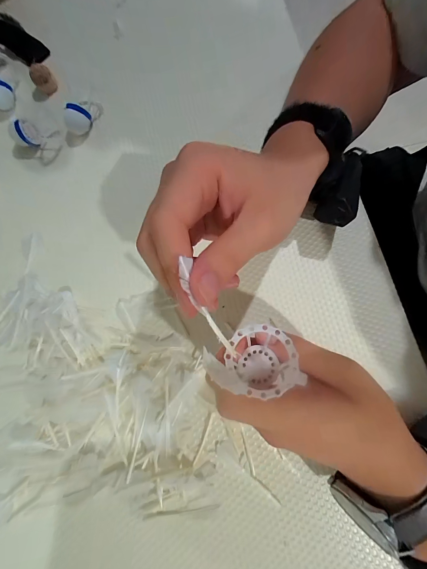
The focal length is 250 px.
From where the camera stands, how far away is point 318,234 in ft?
0.890

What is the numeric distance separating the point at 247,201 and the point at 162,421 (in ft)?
0.685

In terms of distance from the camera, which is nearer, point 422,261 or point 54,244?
point 54,244

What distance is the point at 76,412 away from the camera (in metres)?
0.236

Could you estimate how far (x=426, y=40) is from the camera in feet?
0.766

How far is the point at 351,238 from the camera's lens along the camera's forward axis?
0.878 feet

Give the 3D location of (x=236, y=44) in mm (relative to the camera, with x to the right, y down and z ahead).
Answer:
(40, -420, 446)

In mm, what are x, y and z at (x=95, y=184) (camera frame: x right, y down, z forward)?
(-132, -112, 284)

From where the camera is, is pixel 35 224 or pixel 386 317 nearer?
pixel 386 317

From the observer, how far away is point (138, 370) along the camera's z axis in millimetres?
243

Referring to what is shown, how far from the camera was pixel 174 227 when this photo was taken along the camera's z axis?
4.90 inches

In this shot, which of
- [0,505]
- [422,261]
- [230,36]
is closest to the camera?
[0,505]

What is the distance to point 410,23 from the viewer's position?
23.5 centimetres

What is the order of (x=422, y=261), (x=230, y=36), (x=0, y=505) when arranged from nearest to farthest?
(x=0, y=505), (x=422, y=261), (x=230, y=36)

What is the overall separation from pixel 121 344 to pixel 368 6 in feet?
1.366

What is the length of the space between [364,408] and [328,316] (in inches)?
4.42

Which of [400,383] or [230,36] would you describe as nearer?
[400,383]

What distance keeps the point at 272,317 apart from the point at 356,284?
94mm

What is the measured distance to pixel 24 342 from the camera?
253mm

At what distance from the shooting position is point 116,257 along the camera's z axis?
0.905 feet

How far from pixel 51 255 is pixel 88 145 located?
0.140 m

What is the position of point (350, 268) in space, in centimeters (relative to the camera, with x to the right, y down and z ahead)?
(14.2, -1.7, 26.3)

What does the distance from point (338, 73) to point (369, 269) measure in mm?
193
